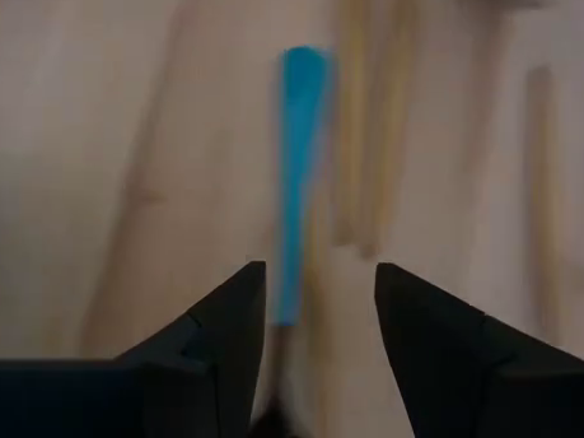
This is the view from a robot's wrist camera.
- Are the gripper fingertips closer than 5 cm to the blue handle at pixel x=302, y=96?
- no
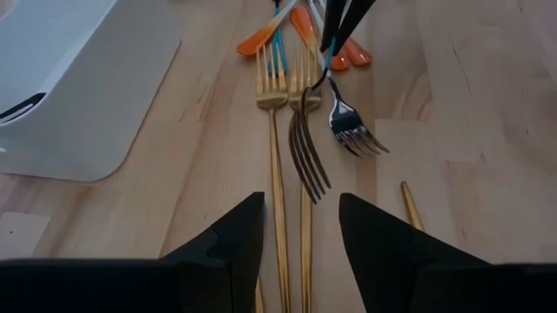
- Are the gripper fingertips closer than 20 cm to the gold handle at pixel x=275, y=156?
- yes
